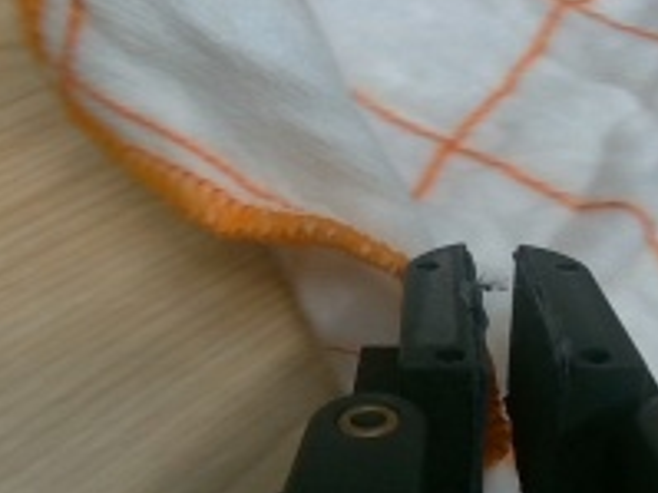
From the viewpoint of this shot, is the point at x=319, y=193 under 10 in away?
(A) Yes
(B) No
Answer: A
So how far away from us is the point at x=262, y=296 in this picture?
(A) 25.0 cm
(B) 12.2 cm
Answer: B
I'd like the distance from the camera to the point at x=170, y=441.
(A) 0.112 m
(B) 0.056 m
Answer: A
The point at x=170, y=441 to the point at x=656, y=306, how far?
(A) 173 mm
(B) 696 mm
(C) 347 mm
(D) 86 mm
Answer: D
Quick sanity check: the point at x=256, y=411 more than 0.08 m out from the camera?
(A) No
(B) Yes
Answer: B
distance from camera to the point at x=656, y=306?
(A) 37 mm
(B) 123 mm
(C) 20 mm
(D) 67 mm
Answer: B
